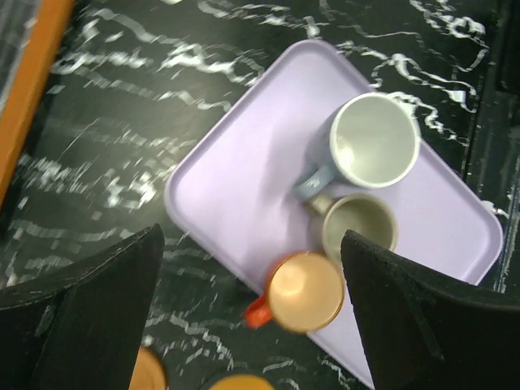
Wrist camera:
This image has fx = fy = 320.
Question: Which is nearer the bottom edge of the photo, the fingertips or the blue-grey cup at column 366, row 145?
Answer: The fingertips.

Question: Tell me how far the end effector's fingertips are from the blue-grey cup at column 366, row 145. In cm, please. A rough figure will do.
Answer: 18 centimeters.

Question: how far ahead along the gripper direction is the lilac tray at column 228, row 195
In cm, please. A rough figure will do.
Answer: 11 centimeters.

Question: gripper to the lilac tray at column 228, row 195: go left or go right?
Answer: Left.

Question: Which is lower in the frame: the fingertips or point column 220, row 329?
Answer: Point column 220, row 329.

